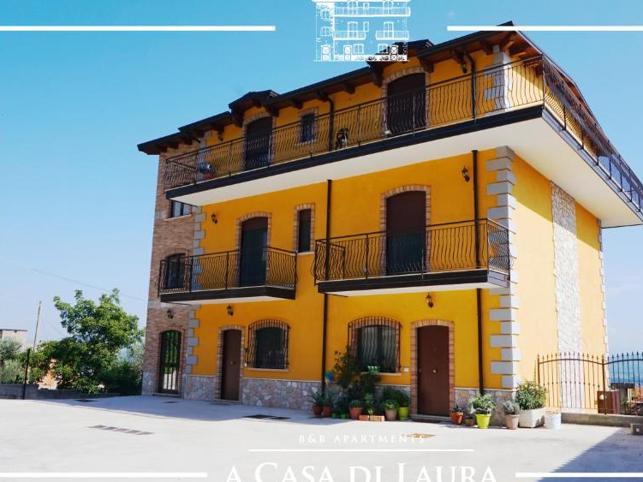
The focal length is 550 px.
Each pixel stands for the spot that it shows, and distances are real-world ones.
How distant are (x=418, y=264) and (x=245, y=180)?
18.0 feet

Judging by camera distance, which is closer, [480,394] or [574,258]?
[480,394]

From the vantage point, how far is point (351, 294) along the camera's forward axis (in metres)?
12.9

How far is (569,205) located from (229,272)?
32.1 feet

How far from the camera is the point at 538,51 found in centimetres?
1201

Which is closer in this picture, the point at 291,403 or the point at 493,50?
the point at 493,50

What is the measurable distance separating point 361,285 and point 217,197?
6.62 meters

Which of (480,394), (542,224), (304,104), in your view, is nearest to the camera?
(480,394)

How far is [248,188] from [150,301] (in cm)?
600

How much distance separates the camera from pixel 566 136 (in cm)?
1120

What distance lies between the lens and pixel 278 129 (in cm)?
1574

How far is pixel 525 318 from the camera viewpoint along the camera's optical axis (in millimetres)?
11335

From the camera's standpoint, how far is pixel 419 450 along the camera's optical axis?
26.1 feet

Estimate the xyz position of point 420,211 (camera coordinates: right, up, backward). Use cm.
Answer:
(229, 69, -1258)

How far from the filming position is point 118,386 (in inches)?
805

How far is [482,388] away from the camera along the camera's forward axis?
10846mm

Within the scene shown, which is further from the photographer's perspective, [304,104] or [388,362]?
[304,104]

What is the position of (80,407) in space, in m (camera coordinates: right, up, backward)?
(-6.09, -4.23, -14.34)

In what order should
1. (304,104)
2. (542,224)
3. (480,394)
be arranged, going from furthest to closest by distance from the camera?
(304,104), (542,224), (480,394)

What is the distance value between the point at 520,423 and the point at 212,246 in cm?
1038

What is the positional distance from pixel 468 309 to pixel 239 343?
7.16m

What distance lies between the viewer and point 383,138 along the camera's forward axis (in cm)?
1327

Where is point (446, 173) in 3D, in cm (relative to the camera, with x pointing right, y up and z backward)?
(281, 152, -1223)
